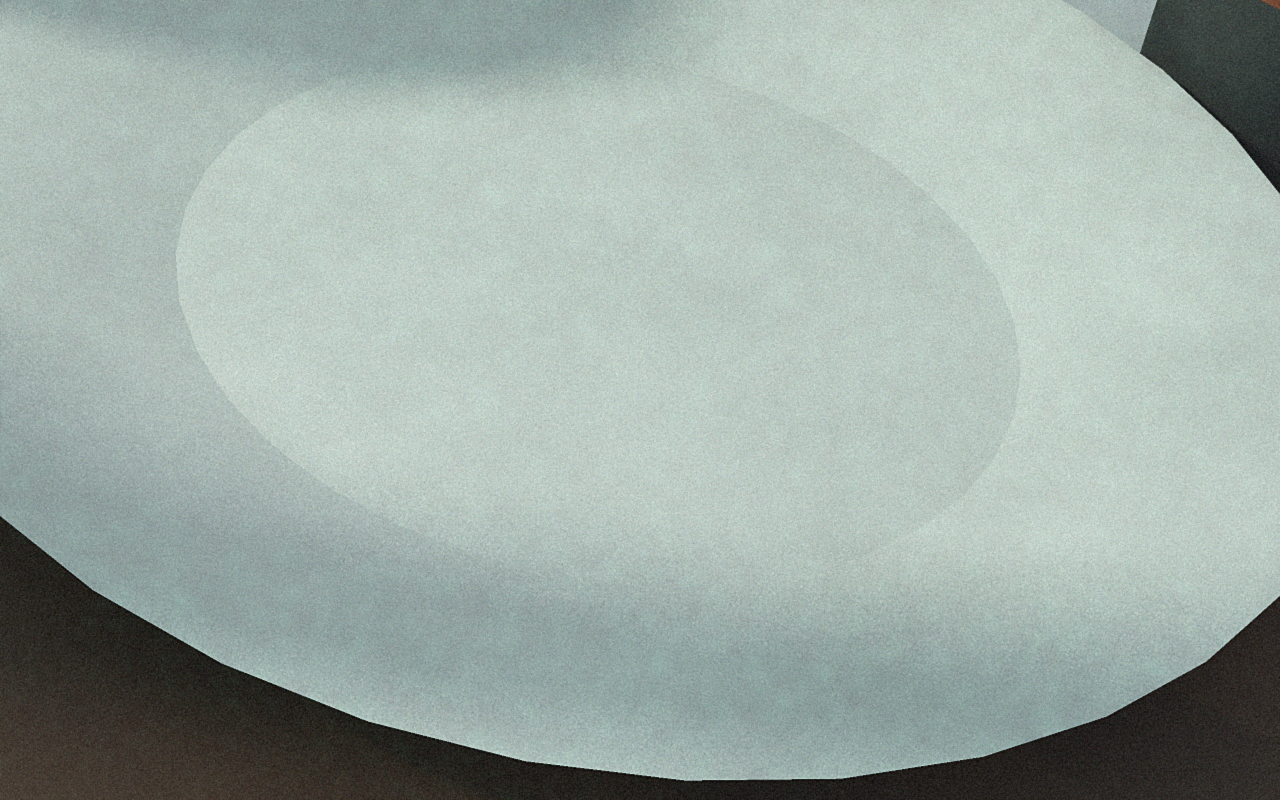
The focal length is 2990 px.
Could you work out the distance between the spot at 989,715 and the plate near 643,364? I need it in inches. Format: JSON Answer: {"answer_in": 3.9}
Check whether the distance from the camera to the plate near 643,364 exceeds 10 inches. Format: JSON Answer: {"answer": true}
The spot at 389,614 and the spot at 95,276: distance? I need it in inches. Format: JSON Answer: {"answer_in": 3.6}
the depth at the spot at 477,584? I need it in inches. Format: JSON Answer: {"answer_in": 17.5}
Camera-to-spot at 389,614 range? I need it in inches. Format: JSON Answer: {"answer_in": 16.9}
Say the depth of the spot at 850,430. I need it in inches. Format: JSON Answer: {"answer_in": 19.4}
